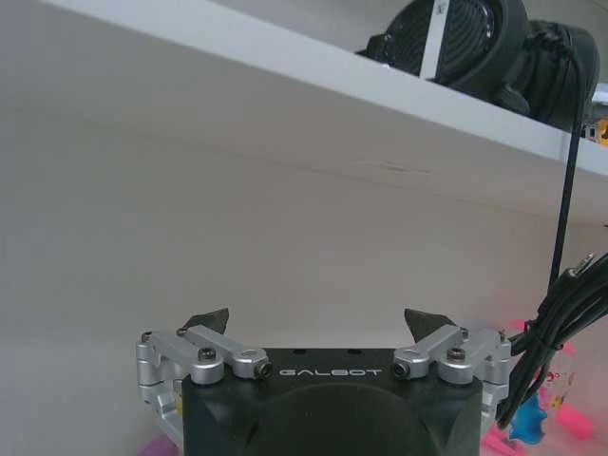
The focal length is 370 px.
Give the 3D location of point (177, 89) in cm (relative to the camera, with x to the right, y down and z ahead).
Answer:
(-6.2, -7.1, 18.6)

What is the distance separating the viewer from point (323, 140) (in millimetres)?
263

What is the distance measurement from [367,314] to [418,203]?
17.6 cm

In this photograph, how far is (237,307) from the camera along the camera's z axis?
0.446m

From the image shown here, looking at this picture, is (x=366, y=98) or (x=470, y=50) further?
(x=470, y=50)

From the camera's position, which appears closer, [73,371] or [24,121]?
[24,121]

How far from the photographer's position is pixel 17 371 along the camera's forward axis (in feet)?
1.197

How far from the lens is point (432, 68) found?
242 mm

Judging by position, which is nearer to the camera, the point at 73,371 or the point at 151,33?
the point at 151,33

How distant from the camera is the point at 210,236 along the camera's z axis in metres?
0.425

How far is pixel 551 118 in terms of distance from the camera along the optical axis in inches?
9.79

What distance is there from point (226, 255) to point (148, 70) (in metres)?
0.289

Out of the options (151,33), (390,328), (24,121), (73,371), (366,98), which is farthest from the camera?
(390,328)

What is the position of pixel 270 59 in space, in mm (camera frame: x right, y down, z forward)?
(-13, -73, 157)

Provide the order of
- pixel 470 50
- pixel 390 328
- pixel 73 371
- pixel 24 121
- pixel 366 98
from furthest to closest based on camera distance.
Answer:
pixel 390 328 → pixel 73 371 → pixel 24 121 → pixel 470 50 → pixel 366 98

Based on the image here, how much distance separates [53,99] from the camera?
9.72 inches

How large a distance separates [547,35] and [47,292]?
1.543 ft

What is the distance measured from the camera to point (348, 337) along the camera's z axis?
0.510 metres

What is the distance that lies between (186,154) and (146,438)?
31.6 centimetres

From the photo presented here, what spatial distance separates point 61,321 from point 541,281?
0.728m

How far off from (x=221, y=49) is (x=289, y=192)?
313 mm

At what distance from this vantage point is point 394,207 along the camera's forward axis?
524 millimetres

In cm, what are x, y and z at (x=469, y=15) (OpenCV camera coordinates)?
(10.9, -13.9, 23.8)
